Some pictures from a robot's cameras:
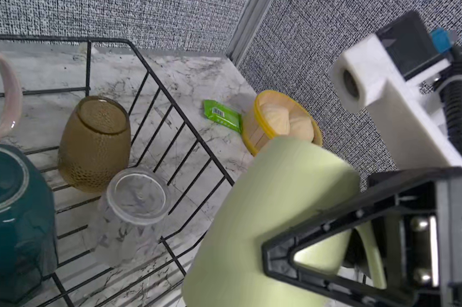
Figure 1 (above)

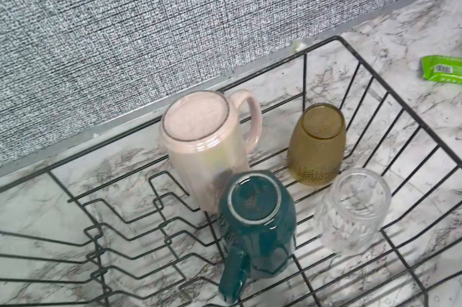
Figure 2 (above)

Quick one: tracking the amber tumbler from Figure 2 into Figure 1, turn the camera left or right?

left

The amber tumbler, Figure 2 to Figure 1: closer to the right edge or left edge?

left edge

